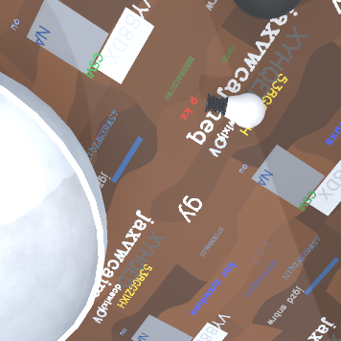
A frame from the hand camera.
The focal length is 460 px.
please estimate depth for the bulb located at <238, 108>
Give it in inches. 10.3 in
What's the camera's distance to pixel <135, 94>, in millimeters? 283 mm
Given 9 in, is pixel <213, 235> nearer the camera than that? no
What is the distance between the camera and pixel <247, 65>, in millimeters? 271 mm
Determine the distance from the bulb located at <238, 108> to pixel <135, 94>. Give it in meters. 0.065 m
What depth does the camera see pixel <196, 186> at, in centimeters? 30.1 cm
